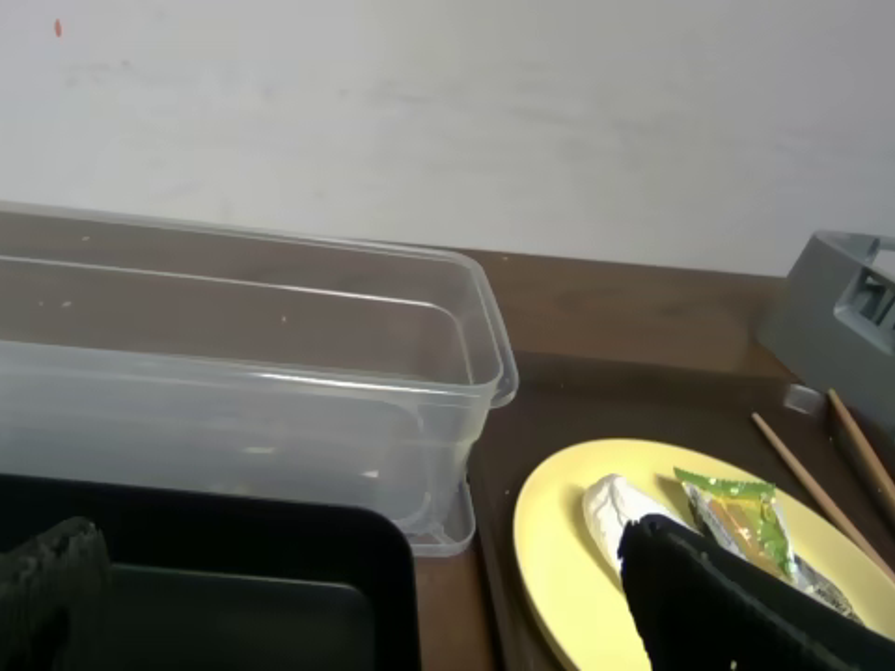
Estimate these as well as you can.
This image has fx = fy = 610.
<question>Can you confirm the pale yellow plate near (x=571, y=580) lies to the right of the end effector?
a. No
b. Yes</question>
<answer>b.</answer>
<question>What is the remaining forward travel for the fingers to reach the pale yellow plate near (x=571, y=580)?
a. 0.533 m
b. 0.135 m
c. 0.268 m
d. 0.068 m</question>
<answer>b.</answer>
